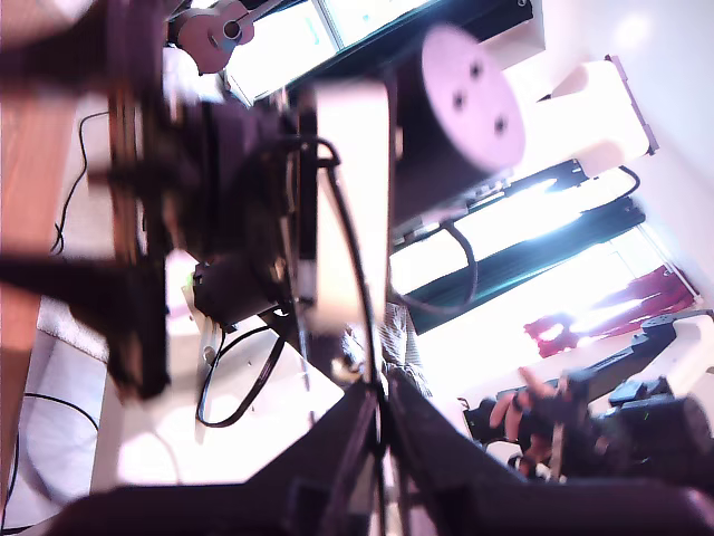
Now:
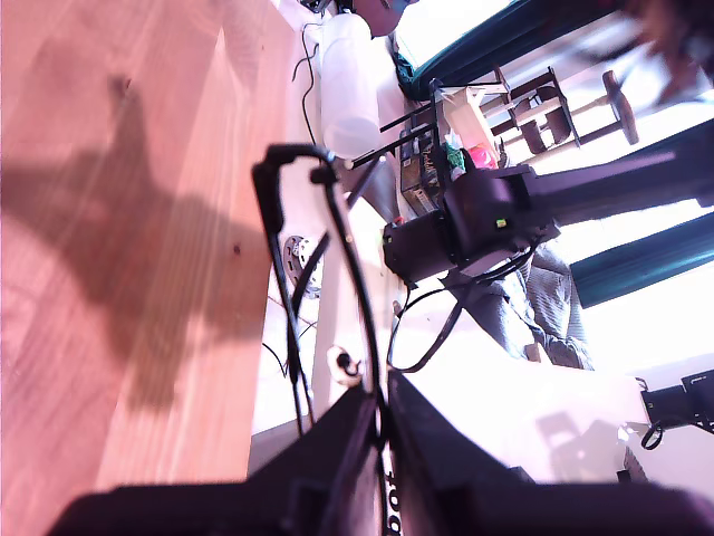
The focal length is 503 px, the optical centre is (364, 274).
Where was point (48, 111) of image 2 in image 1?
out of view
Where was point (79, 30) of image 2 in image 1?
out of view
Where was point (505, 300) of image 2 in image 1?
[348, 333]
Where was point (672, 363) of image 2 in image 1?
[494, 378]
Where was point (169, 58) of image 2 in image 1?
out of view
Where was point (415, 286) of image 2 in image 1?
[232, 328]
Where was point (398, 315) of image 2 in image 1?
[211, 363]
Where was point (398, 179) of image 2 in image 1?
hidden
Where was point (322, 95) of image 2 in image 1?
hidden
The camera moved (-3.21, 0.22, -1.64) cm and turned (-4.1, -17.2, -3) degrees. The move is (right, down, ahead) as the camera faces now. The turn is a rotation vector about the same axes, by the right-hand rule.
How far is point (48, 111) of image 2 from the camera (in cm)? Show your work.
Match in image 1: out of view, so can't triangulate
Depth by eye ~ 25.4 cm
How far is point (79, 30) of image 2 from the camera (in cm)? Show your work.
Match in image 1: out of view, so can't triangulate
Depth by eye ~ 28.9 cm
